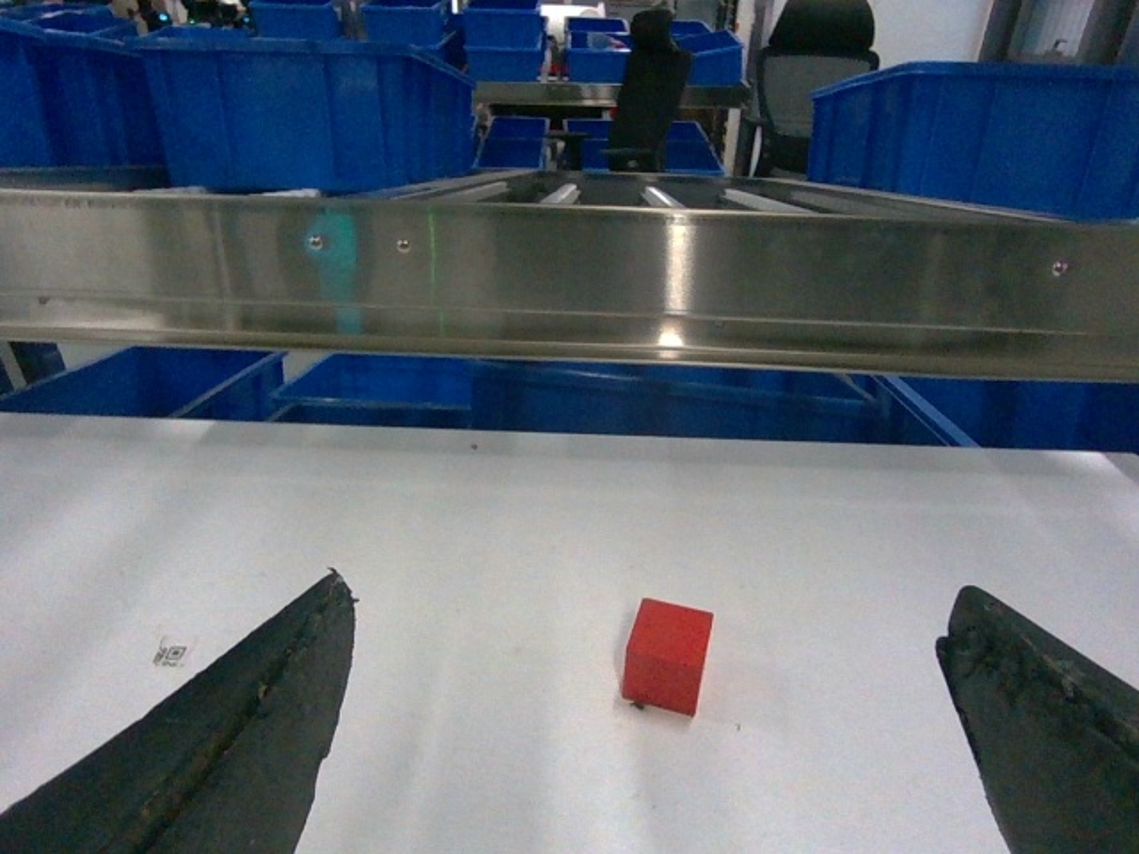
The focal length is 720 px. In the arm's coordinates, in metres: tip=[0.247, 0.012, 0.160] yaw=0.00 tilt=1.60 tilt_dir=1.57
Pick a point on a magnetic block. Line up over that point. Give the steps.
Magnetic block: pixel (671, 657)
Going straight down, the gripper lands: below the image
Error right in the image ≈ 0.033 m
Error up in the image ≈ 0.157 m
Image right, in the arm's axes = (cos(yaw), sin(yaw)) = (cos(0.00), sin(0.00)) = (1.000, 0.000)
Image up, in the arm's axes = (-sin(yaw), cos(yaw)) = (0.000, 1.000)
Move = error right × image right + error up × image up = 0.033 × (1.000, 0.000) + 0.157 × (0.000, 1.000) = (0.033, 0.157) m
Target = tip + move = (0.247, 0.012) + (0.033, 0.157) = (0.280, 0.169) m
Distance to move = √(0.033² + 0.157²) = 0.160 m
Lined up already (within 0.02 m)? 0.160 ≥ 0.02, so no
